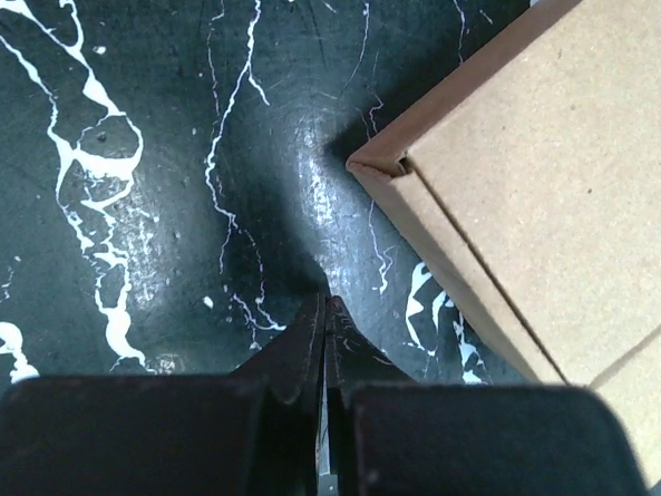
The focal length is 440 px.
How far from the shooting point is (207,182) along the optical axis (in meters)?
0.140

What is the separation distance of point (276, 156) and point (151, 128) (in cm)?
3.9

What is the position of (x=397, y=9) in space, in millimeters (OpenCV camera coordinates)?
(22, -77, 139)

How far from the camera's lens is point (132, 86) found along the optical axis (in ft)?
0.423

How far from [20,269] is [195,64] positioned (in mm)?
84

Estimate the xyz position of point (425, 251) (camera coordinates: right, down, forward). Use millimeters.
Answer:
(29, 1, 134)

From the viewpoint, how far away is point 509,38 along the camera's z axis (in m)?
0.118

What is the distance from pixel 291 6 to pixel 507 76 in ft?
0.237

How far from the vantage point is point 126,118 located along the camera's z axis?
0.429 feet

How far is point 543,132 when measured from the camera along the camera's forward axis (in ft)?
0.336

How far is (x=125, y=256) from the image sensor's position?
0.460 feet

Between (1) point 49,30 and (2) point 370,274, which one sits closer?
(1) point 49,30

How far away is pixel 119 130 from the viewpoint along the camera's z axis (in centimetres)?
13.1

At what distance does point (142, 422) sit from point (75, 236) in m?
0.124

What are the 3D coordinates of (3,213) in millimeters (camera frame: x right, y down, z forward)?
(-99, -11, 130)

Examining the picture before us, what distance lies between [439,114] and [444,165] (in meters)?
0.012

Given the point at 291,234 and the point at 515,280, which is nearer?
the point at 515,280

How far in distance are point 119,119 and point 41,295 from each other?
6.2 cm

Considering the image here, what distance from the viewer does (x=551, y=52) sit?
98 mm

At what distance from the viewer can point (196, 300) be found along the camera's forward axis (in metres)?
0.148

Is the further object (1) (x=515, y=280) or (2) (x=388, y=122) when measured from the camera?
(2) (x=388, y=122)
